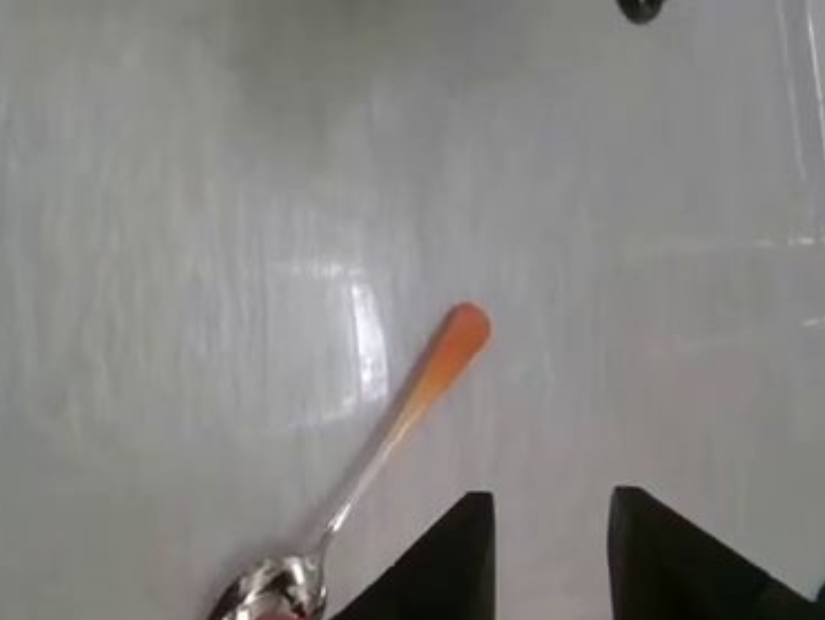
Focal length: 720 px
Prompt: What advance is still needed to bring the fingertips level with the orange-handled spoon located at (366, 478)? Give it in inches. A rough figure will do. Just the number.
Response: 6

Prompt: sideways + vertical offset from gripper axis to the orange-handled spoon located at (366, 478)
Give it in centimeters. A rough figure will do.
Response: 5 to the left; 7 down

